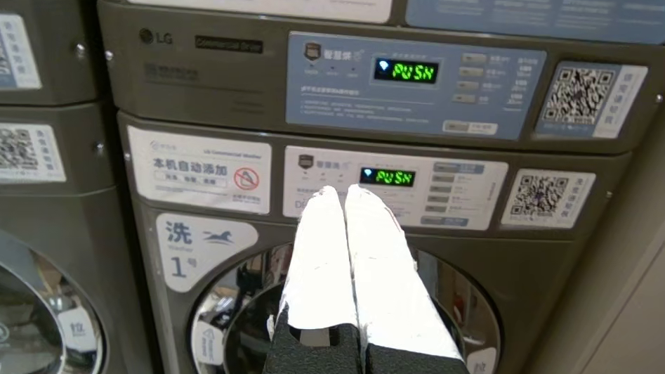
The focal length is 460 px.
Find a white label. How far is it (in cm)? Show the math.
Pixel: (201, 171)
Endpoints: (133, 162), (270, 179)
Size in pixels = sqrt((270 - 133)^2 + (179 - 162)^2) = 138 px
True size: about 18.8 cm
Distance from the camera = focal length * true size / size in pixels = 460 * 18.8 / 138 = 62.7 cm
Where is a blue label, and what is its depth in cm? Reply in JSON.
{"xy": [616, 4], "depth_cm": 46.4}
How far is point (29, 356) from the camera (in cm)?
86.4
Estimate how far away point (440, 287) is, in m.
0.702
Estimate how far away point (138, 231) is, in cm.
70.2
